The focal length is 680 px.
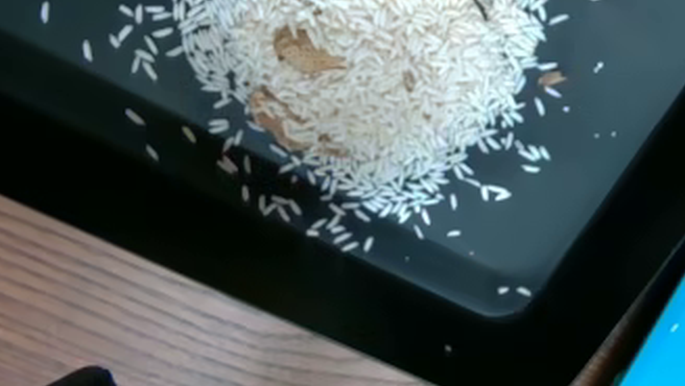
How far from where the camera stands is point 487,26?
0.209 m

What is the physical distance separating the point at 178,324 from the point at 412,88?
0.136 m

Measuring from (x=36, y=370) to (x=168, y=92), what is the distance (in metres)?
0.137

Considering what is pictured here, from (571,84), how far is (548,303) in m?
0.085

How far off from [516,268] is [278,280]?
0.288 feet

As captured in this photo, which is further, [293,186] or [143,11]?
[293,186]

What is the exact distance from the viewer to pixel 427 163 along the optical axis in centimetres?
23.5

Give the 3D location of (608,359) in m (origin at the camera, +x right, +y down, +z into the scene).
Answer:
(0.109, 0.068, 0.266)

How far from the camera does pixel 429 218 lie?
246 mm

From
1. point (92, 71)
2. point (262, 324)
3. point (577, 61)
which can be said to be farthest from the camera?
point (262, 324)

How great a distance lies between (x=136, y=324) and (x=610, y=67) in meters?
0.203

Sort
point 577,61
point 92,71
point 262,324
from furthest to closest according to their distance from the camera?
point 262,324 > point 92,71 > point 577,61

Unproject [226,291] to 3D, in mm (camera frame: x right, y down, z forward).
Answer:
(-34, 30, 218)

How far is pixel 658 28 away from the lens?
0.681ft

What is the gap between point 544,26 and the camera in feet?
0.695

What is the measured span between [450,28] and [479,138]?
43mm

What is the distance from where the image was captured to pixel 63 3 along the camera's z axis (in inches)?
9.01

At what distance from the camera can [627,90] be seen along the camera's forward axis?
0.218 metres

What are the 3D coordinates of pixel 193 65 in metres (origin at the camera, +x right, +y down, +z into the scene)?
(-0.048, -0.042, 0.232)

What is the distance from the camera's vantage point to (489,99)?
0.729 feet

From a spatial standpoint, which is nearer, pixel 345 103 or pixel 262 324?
pixel 345 103

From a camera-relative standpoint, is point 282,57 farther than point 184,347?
No

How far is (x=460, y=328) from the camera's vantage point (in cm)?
25.6
